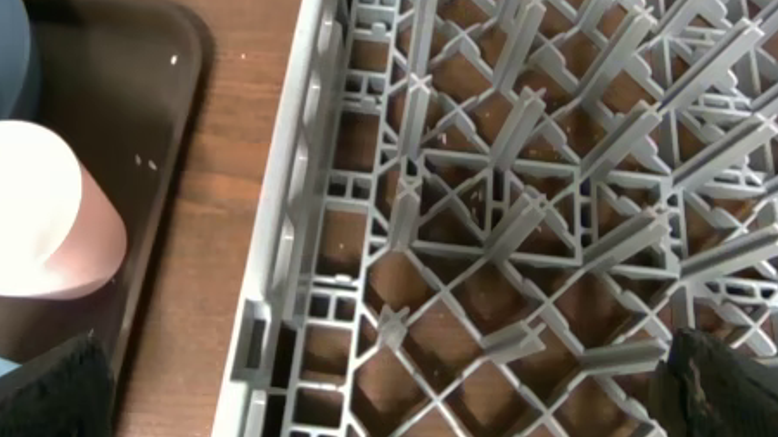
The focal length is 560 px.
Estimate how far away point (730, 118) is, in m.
0.334
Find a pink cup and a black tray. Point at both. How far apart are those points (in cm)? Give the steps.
Pink cup: pixel (14, 235), depth ≈ 23.0 cm
Black tray: pixel (118, 47), depth ≈ 36.5 cm
Offset across the image ≈ 11.0 cm
Depth offset = 36.5 - 23.0 = 13.5 cm
Total distance = √(offset across the image² + depth offset²) = √(11.0² + 13.5²) = 17.4 cm
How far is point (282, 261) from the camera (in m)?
0.247
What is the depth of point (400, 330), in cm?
27.3
